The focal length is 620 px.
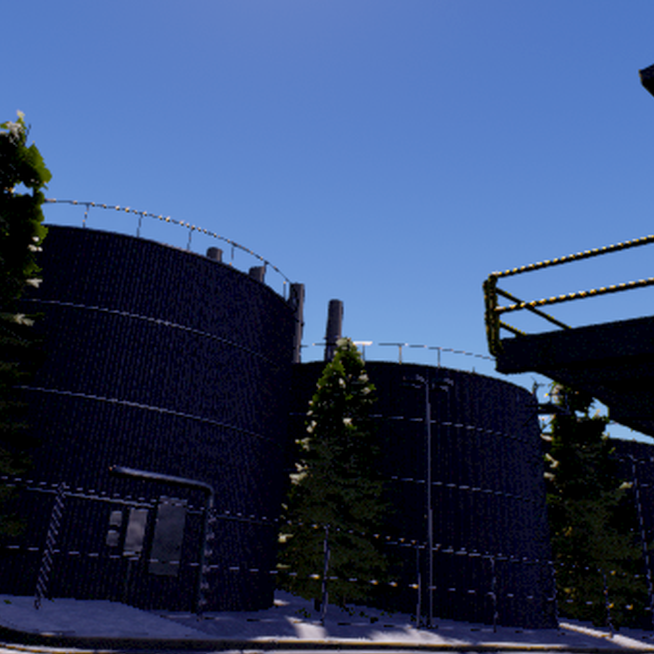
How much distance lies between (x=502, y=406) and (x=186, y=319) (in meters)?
21.7

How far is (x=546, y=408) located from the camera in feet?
128

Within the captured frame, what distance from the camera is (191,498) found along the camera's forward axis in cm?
2184

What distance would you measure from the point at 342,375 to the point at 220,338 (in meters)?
8.40

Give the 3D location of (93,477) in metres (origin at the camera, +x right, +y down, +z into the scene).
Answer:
(-7.74, 4.90, 19.97)

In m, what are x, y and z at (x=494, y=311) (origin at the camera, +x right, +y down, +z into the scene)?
(2.04, -0.25, 8.44)

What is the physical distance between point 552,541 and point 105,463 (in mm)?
34872

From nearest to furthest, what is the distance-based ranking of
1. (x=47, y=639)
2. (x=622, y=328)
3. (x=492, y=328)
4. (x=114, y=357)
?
1. (x=622, y=328)
2. (x=492, y=328)
3. (x=47, y=639)
4. (x=114, y=357)

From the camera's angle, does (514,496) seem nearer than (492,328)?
No

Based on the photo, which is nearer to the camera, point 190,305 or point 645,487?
point 190,305

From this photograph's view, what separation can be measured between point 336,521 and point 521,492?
45.5ft

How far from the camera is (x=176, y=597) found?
2086cm

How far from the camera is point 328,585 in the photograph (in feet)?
88.7

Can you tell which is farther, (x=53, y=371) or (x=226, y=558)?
(x=226, y=558)

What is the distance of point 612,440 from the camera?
52.0 metres

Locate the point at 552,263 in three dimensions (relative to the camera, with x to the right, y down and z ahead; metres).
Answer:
(2.64, -0.83, 8.09)

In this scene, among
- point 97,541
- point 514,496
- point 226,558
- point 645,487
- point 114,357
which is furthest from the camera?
point 645,487

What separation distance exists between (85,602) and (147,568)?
2.33 m

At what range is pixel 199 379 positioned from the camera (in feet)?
74.9

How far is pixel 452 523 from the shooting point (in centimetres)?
3465

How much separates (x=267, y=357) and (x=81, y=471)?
9.07m

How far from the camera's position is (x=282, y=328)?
27.9 metres

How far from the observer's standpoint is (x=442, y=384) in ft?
101
